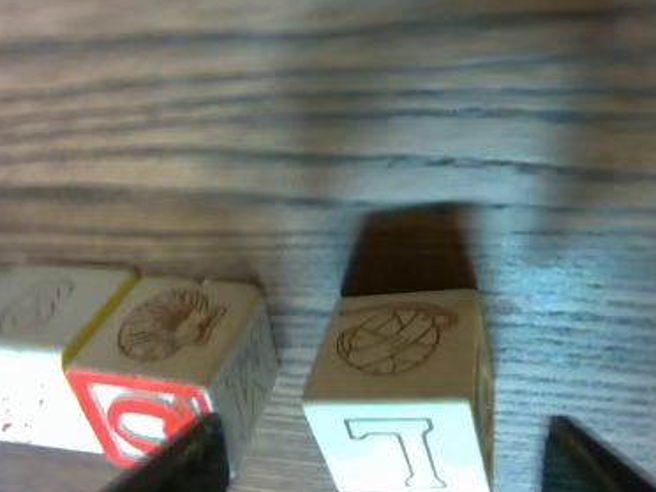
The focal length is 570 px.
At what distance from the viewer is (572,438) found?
7.9cm

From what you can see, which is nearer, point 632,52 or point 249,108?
point 632,52

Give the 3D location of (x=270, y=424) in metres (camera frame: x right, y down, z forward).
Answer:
(-0.015, 0.048, 0.159)

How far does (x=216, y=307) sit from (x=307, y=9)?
0.208 ft

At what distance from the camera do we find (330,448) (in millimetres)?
106

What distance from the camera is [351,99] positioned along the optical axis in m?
0.099

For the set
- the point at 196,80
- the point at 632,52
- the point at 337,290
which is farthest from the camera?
the point at 337,290

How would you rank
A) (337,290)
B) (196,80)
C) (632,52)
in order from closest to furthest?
(632,52) → (196,80) → (337,290)

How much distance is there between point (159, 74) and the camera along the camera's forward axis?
4.16 inches

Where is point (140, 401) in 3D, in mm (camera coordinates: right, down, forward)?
(-36, 30, 114)

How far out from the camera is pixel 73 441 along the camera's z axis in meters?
0.127

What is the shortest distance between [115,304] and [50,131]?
3.8 centimetres

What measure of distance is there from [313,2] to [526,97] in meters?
0.038

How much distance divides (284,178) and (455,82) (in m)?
0.038

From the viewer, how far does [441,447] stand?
9.9 centimetres

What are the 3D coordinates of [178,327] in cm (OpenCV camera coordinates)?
(-3.0, 1.6, 12.0)

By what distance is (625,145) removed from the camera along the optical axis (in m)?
0.090

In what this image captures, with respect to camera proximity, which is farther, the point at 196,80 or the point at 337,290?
the point at 337,290

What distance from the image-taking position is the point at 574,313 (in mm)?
112

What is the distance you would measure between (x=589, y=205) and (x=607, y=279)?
17 mm

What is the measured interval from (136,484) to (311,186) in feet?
0.196

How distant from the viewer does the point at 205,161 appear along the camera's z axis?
114 millimetres

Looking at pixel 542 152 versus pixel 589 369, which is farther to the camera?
pixel 589 369
